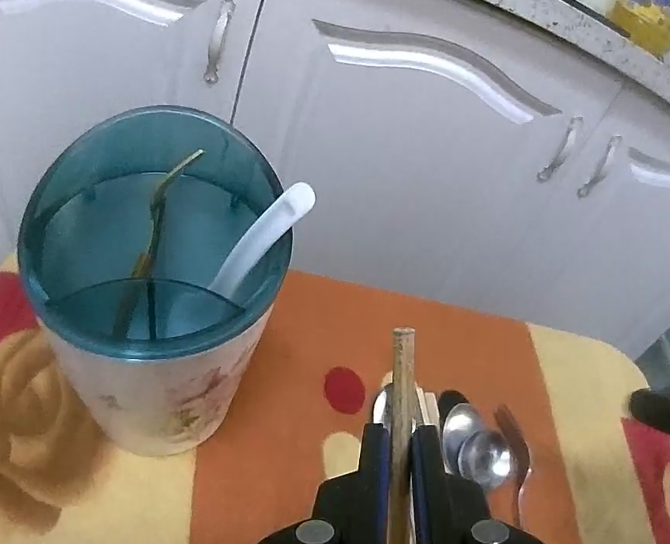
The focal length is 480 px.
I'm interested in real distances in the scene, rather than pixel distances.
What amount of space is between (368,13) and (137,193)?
1.241 ft

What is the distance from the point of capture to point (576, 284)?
2.452 feet

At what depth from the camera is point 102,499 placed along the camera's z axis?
21.4 centimetres

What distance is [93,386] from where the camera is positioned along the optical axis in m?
0.179

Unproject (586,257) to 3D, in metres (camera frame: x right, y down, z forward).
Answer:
(0.407, -0.032, 0.706)

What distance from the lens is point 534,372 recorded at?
369mm

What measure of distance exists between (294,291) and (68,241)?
18.9 centimetres

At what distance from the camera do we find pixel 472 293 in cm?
76.9

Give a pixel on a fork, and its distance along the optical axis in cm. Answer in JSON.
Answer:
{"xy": [522, 464], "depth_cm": 29.9}

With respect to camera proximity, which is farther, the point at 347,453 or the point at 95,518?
the point at 347,453

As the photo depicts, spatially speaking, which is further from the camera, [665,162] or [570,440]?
[665,162]

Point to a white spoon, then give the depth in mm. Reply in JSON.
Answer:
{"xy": [267, 238], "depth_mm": 206}

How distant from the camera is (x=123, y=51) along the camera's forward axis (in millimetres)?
508

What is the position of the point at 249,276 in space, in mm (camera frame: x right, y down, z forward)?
(-39, 1, 213)

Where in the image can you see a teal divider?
[154,278]

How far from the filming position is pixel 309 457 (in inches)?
10.53

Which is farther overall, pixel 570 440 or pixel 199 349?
pixel 570 440

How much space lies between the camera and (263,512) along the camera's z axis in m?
0.235

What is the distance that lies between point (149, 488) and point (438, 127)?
51.1cm

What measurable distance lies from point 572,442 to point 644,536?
0.103 metres
